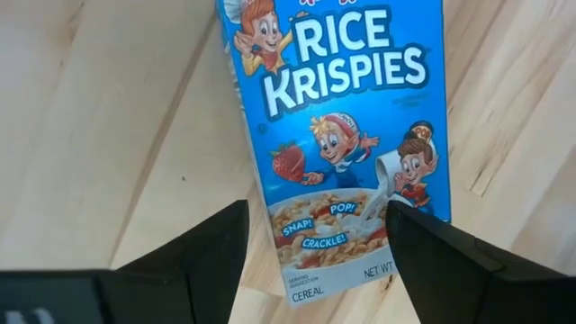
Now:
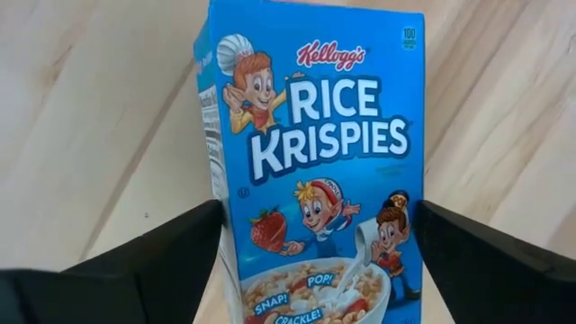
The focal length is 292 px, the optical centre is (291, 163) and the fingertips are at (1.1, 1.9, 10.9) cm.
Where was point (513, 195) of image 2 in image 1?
[528, 129]
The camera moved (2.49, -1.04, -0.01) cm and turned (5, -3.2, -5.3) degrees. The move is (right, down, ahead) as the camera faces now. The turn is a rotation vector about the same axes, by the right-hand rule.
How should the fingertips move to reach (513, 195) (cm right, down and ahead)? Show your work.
Match in image 1: (528, 129)
Lens distortion: small
With the camera's turn undone = (528, 129) rotated by (-5, 3.2, 5.3) degrees = (557, 177)
Shift in x = 557 − 513 = 44 px
Pixels from centre = 557 − 291 = 266 px
Depth = (focal length × move right − pixels from centre × move ahead) / shift = (292 × 2.49 − 266 × (-0.01)) / 44 = (727.08 − (-2.66)) / 44 = 729.74 / 44 = 16.6 cm
Right of the camera ≈ 12.8 cm
Down from the camera ≈ 1.8 cm
Offset = (right, down, depth) − fingertips = (12.8, 1.8, 16.6) − (1.1, 1.9, 10.9) = (11.7, -0.1, 5.7) cm
Would closing now pinch that exact spot? no
